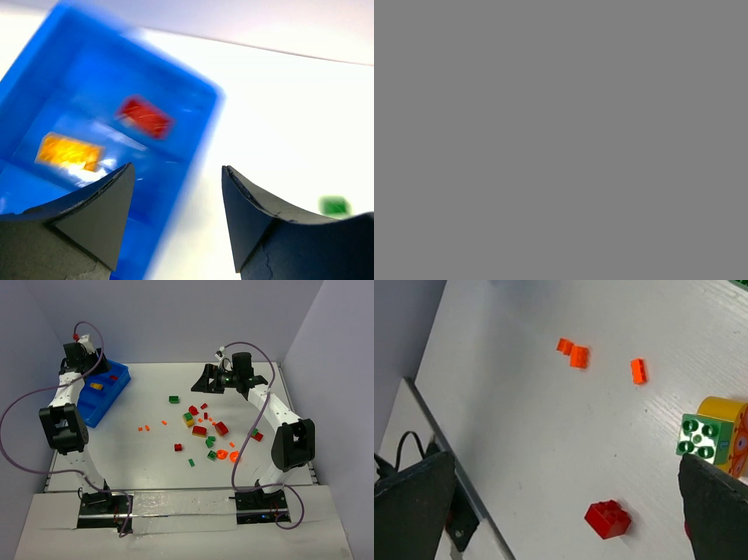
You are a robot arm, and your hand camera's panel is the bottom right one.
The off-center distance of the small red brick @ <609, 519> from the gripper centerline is 3.3 cm right.
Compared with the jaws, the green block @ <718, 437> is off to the right.
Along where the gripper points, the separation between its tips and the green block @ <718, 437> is 8.1 cm.
